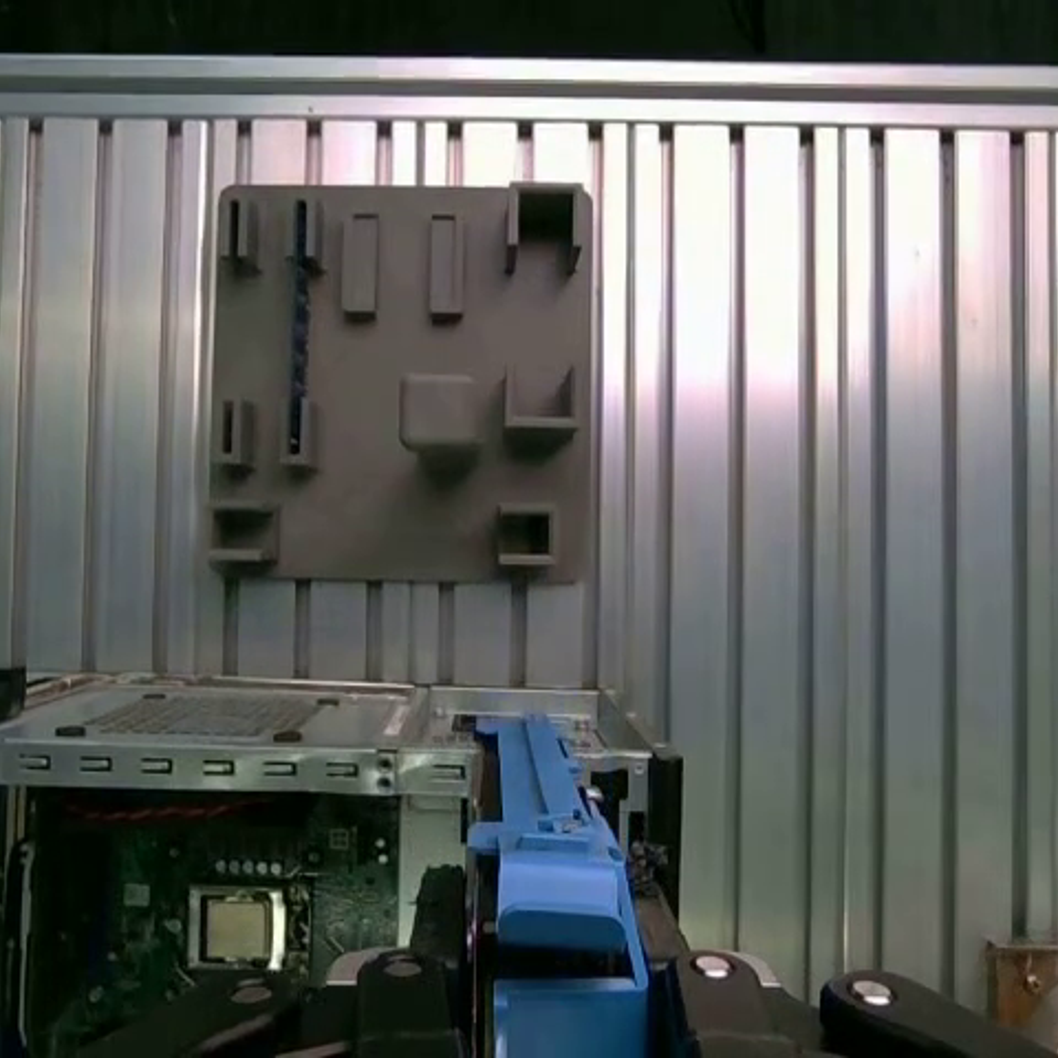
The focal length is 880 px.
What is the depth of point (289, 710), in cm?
37.7
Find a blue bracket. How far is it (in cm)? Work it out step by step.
Location: (565, 898)
Opposite edges: (498, 895), (625, 879)
Size in pixels = sqrt((625 - 498)^2 + (895 - 879)^2) = 128 px
True size: about 1.9 cm
Depth = focal length * true size / size in pixels = 880 * 1.9 / 128 = 13.1 cm
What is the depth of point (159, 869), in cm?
46.0
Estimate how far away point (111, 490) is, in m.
0.48
